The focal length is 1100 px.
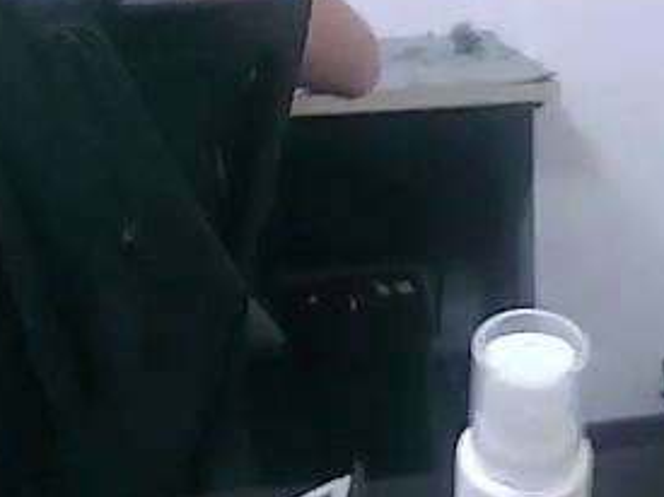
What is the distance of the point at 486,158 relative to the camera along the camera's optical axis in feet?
5.15

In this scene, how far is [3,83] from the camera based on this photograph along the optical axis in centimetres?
54.9

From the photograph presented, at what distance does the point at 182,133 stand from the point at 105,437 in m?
0.17

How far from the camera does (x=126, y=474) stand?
0.60 m

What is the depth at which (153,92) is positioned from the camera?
2.009 ft

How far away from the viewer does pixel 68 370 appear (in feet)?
1.92

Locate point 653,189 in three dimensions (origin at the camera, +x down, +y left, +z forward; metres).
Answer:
(-0.092, -0.487, 1.635)

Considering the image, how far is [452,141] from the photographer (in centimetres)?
155.3

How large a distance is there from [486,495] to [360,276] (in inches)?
50.03

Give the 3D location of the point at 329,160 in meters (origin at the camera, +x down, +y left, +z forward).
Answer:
(-0.121, 0.003, 1.526)

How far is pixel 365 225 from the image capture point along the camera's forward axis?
1.56 metres

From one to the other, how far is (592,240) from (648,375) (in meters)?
0.24

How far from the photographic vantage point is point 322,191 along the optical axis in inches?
60.61

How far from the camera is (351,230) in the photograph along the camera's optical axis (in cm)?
156.5

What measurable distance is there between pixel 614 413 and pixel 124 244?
133.5cm

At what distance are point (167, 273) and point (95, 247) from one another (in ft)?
0.13

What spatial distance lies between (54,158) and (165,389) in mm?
134

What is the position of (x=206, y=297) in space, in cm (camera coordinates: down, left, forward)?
(2.7, 6.7, 60.4)
